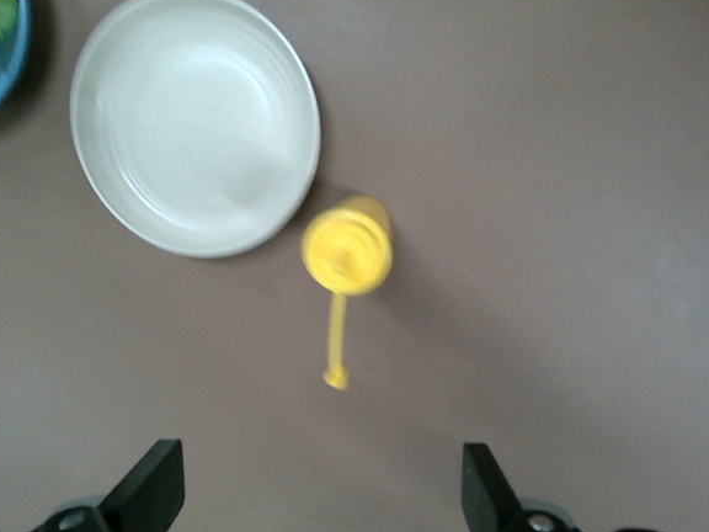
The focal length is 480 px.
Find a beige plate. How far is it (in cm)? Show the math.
Location: (196, 118)
Edge pixels: (98, 25), (291, 218)
Size in the image = √((291 - 98)² + (218 - 25)²) = 273 px
True size ≈ 20.4 cm
Distance from the camera = focal length × true size / size in the image = 480 × 20.4 / 273 = 35.9 cm
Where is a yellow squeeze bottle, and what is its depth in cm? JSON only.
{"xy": [347, 244], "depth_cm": 25.0}
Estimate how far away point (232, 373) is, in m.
0.446
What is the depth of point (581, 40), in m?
0.354
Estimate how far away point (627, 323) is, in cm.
40.3
